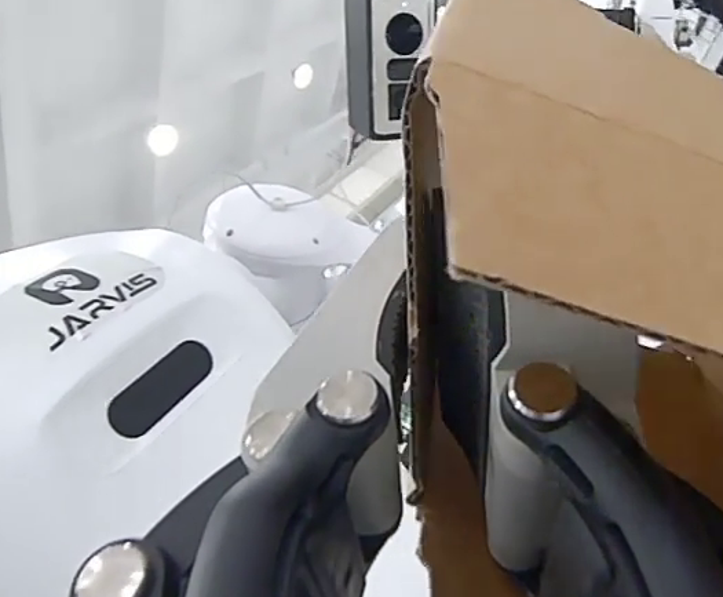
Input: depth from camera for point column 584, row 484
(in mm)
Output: 77 mm
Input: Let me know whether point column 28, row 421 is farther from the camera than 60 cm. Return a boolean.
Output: false
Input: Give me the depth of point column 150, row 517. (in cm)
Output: 34.2 cm
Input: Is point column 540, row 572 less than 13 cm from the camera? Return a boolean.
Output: true
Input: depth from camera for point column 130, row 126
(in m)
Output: 4.828 m
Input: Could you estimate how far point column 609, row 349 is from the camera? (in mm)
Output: 93 mm
